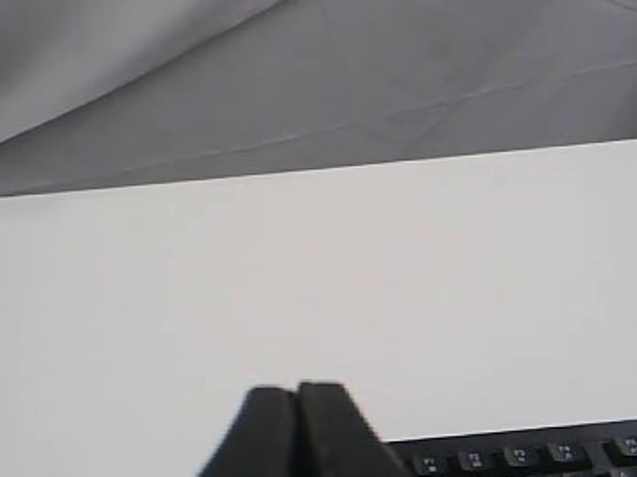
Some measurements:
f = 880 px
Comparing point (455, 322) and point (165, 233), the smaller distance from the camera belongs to point (455, 322).
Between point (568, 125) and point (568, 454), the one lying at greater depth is point (568, 125).
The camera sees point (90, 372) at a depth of 45 centimetres.
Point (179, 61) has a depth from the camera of 100 centimetres.
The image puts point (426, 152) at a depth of 112 centimetres.
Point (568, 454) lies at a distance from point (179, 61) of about 75 centimetres.
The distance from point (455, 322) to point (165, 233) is 20 centimetres.
